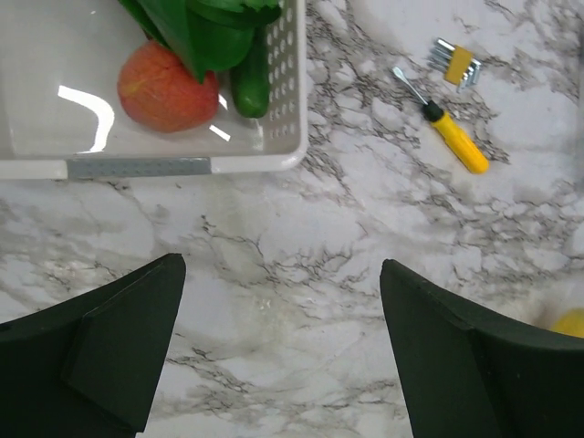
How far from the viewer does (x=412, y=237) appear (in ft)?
1.225

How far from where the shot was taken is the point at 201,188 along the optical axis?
0.994ft

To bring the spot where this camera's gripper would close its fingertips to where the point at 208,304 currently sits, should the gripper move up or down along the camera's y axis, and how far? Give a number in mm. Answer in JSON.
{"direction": "down", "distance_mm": 53}

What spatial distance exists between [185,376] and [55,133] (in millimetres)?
227

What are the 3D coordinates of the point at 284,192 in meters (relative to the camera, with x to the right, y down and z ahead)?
(-0.009, -0.028, 0.325)

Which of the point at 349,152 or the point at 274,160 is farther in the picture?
the point at 349,152

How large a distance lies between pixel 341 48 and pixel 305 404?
347 mm

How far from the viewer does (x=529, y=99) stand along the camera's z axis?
39.8 centimetres

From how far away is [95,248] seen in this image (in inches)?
11.19

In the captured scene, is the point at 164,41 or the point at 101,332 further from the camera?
the point at 164,41

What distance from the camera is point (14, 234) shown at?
266mm

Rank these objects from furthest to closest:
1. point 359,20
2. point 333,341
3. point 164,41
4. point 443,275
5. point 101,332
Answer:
point 443,275 > point 333,341 > point 359,20 > point 164,41 > point 101,332

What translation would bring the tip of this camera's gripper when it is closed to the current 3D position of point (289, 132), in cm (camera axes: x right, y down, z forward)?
(0.3, -8.3, 10.4)

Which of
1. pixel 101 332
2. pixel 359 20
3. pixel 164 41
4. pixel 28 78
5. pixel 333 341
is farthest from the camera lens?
pixel 333 341

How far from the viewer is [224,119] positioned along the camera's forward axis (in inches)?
11.83

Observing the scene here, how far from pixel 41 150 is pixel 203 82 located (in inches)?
5.63

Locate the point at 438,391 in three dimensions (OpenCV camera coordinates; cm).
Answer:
(3.6, 4.2, 8.9)

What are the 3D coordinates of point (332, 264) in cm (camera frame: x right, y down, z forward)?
(3.7, 4.0, 34.9)

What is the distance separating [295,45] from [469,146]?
0.730 feet

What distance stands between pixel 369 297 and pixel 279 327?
0.318 ft

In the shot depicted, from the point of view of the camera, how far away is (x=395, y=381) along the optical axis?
391mm

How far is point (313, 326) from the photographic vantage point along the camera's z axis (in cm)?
35.1

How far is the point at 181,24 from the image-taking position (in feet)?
0.593

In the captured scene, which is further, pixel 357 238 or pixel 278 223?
pixel 357 238

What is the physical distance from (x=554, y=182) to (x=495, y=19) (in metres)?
0.202

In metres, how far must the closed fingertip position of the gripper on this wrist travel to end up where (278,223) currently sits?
0.180

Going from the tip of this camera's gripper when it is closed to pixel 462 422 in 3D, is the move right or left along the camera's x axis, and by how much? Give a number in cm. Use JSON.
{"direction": "right", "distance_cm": 4.3}
